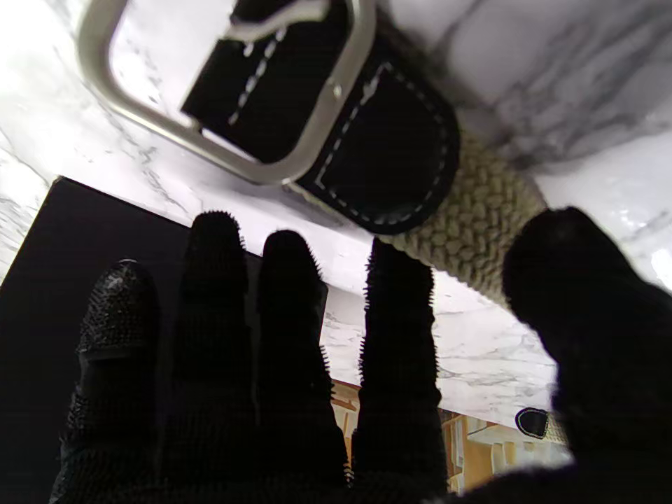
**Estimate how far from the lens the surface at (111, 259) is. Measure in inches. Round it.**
6 in

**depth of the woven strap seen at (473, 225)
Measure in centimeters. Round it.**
10 cm

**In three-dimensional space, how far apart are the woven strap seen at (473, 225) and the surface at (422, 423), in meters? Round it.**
0.05 m

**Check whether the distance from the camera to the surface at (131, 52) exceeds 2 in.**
Yes

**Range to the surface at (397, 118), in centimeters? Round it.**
8 cm

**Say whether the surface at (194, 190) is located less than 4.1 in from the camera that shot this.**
No

